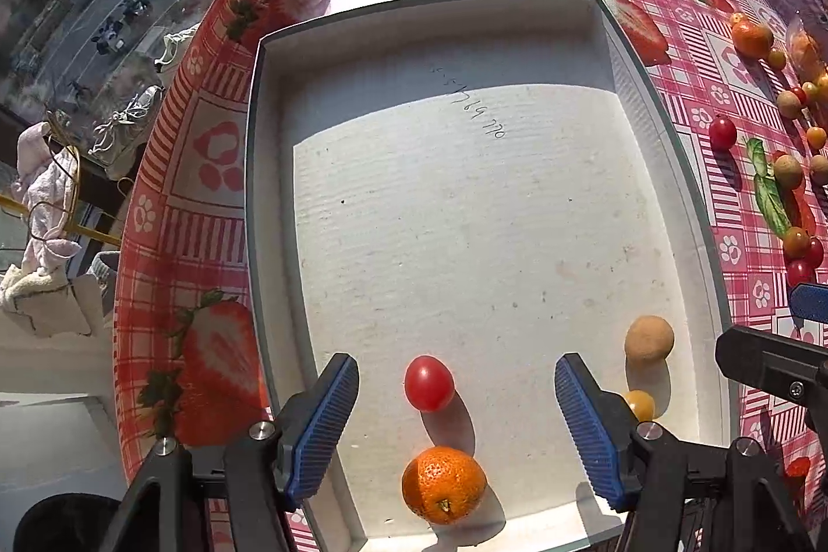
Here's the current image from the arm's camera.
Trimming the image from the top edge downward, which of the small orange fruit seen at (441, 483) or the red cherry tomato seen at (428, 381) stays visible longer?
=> The small orange fruit.
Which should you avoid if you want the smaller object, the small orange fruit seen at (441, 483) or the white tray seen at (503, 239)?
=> The white tray.
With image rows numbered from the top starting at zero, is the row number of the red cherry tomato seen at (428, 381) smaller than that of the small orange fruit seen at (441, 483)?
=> Yes.
